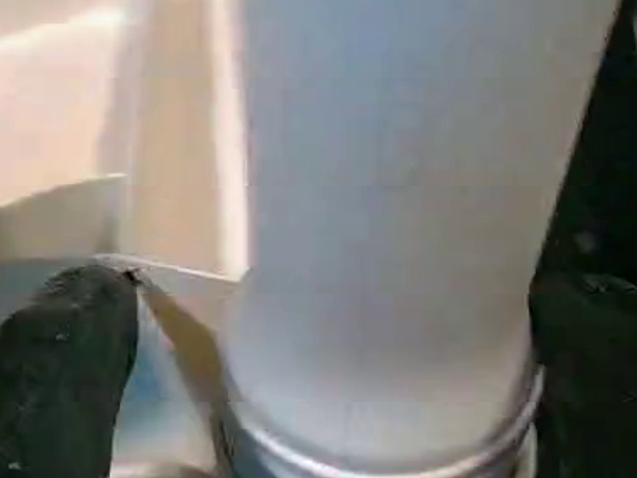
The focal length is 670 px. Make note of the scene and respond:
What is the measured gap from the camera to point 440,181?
67mm

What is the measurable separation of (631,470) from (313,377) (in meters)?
0.038

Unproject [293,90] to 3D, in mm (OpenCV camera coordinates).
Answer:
(-3, -14, 65)

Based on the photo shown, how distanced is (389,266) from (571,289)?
32 millimetres

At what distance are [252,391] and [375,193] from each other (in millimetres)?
37

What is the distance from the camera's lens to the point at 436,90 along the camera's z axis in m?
0.061

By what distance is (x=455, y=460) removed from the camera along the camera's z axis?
0.086 m

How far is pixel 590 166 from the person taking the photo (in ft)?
0.838

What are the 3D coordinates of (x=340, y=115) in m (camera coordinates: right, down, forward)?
(0.002, -0.012, 0.064)

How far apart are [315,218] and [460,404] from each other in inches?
1.30

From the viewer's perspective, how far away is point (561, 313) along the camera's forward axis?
0.090 meters

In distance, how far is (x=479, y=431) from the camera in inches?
3.45

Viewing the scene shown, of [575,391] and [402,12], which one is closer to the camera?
[402,12]

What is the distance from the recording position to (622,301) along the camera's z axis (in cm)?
8.4

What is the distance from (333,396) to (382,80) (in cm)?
4.1

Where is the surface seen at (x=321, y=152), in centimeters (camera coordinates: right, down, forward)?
(0.0, -0.9, 6.7)

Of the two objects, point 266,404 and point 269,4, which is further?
point 266,404

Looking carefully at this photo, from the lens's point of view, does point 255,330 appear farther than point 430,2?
Yes

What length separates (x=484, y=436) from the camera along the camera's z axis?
88 millimetres

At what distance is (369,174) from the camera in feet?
0.219

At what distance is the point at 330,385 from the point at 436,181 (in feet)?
0.101
